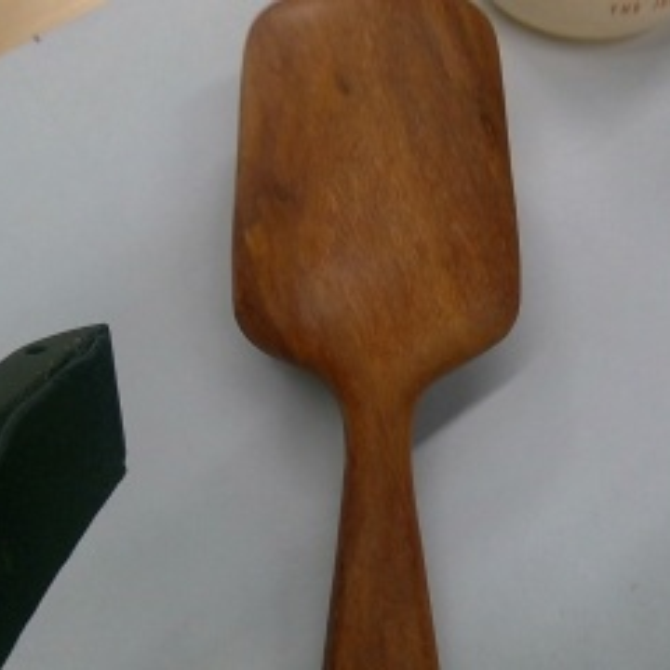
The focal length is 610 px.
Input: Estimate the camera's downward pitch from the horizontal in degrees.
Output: 65 degrees
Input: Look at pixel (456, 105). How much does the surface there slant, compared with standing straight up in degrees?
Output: 74 degrees
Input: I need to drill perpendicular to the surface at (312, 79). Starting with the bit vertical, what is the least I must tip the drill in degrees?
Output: 11 degrees
